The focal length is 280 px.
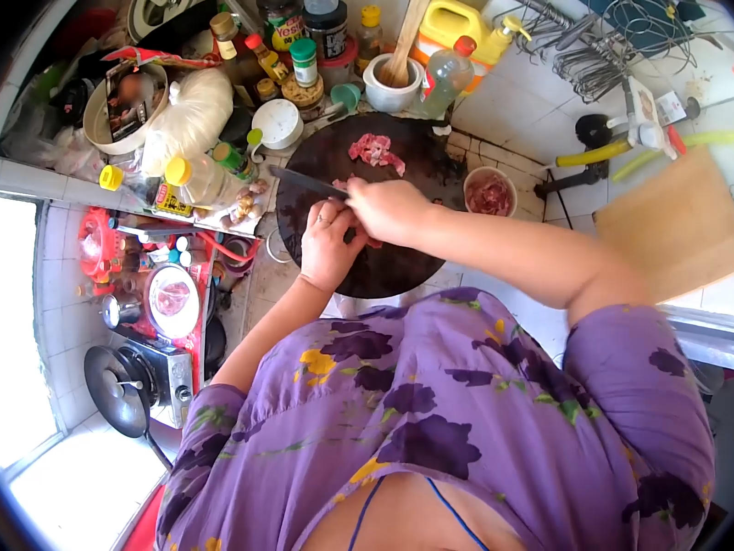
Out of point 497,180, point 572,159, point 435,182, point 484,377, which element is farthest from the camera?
point 435,182

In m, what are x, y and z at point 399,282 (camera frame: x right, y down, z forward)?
(0.054, 0.011, 0.464)

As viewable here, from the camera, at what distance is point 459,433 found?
0.15 m

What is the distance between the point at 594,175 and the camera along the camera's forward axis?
52.0cm

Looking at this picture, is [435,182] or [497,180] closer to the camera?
[497,180]

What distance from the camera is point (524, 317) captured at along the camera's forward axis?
0.87 metres

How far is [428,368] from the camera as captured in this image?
8.20 inches

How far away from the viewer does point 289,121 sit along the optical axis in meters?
0.38

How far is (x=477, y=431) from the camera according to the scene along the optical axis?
150mm

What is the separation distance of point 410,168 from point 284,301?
759 millimetres

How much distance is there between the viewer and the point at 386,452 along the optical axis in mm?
156

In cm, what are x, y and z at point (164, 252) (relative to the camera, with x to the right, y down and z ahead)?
(-59.7, -6.4, 67.1)

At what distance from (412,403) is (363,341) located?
0.09 m

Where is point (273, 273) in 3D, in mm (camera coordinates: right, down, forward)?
(-455, -9, 1320)

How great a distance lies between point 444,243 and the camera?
0.31 metres

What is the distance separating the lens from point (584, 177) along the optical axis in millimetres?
565

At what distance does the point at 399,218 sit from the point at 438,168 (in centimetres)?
66.1

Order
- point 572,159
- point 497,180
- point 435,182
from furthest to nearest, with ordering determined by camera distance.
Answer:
point 435,182
point 497,180
point 572,159

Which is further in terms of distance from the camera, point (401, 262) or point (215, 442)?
point (401, 262)

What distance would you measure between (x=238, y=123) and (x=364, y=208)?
25.8cm

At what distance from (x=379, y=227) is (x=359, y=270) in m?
0.12

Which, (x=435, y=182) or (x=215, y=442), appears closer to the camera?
(x=215, y=442)

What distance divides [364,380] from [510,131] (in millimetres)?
792
